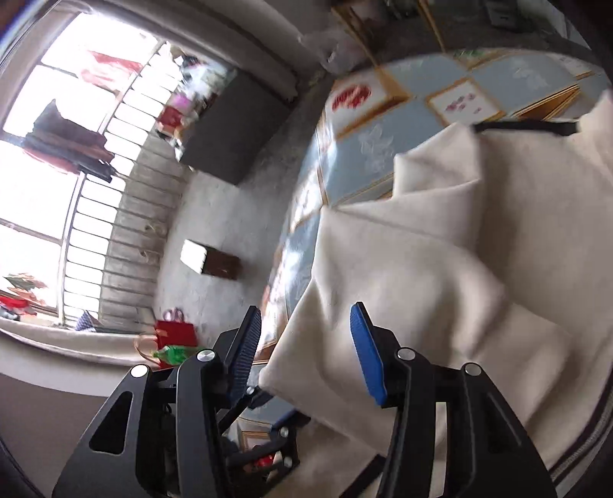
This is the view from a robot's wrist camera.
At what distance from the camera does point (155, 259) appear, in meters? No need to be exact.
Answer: Point (155, 259) sits about 2.05 m away.
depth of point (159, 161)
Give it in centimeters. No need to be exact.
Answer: About 181 cm from the camera.
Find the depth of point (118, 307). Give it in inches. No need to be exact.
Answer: Roughly 70 in.
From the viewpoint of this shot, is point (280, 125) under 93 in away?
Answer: Yep.
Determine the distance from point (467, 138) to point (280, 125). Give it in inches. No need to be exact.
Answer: I'd say 49 in.
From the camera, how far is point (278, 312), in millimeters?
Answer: Approximately 250 mm.
